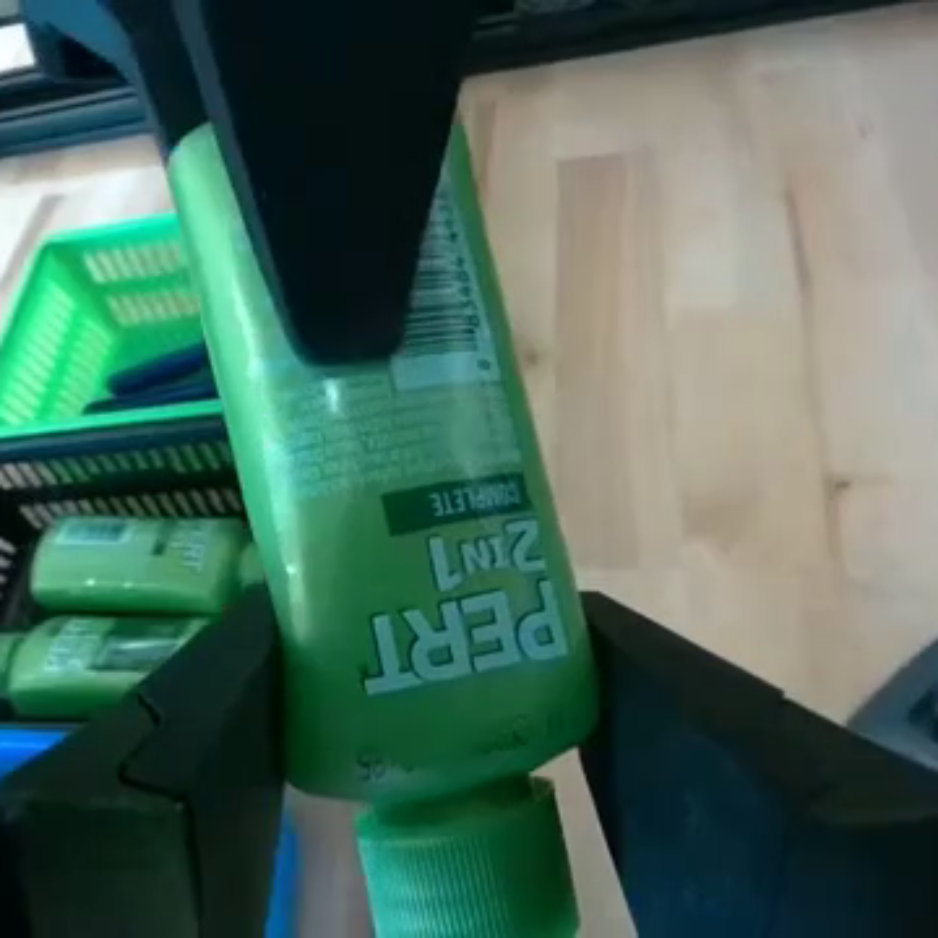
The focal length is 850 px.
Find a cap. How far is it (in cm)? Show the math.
Pixel: (465, 850)
Opposite edges: (369, 889), (564, 852)
Apparent size = √((564 − 369)² + (889 − 852)²) = 198 px
Real size ≈ 2.1 cm
Distance from the camera = focal length × real size ÷ apparent size = 850 × 2.1 ÷ 198 = 9.0 cm
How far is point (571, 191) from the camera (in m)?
0.396
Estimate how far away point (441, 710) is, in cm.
8.6
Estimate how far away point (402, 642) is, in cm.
8.7
